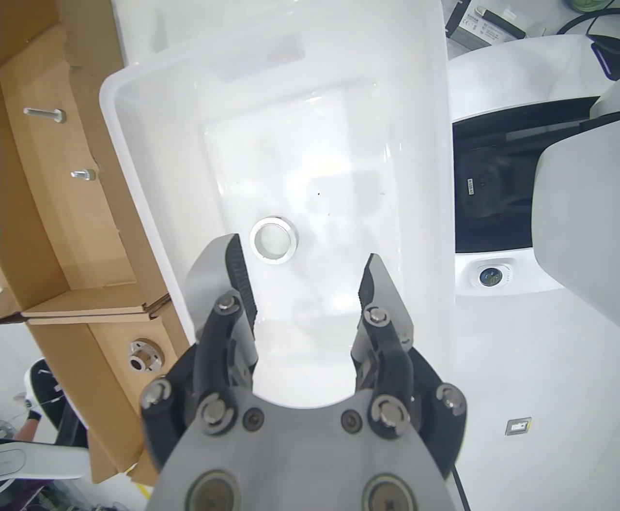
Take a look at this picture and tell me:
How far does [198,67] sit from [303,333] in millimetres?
295

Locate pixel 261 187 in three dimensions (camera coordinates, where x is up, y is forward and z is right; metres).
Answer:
(0.070, 0.231, -0.041)

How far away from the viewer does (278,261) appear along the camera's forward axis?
0.238m

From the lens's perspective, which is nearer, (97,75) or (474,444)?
(97,75)

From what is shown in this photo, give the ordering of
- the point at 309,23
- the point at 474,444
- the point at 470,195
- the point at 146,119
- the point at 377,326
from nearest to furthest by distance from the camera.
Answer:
the point at 377,326, the point at 309,23, the point at 146,119, the point at 470,195, the point at 474,444

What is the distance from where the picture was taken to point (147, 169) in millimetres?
236

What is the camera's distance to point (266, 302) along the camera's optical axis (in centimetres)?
27.3

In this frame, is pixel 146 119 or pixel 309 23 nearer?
pixel 309 23

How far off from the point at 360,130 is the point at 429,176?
7.5 cm

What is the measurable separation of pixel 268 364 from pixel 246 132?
0.897 ft

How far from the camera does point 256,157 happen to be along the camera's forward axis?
222 millimetres

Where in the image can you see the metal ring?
(273, 239)

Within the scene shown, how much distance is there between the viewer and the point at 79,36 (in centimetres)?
16.6

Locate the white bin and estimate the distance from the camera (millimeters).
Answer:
(145, 159), 235 millimeters

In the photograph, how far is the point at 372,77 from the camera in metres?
0.188

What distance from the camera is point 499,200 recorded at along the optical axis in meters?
0.551

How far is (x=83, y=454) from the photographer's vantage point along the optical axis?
104.0 centimetres

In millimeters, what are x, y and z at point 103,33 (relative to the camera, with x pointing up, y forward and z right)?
(208, 188, -184)
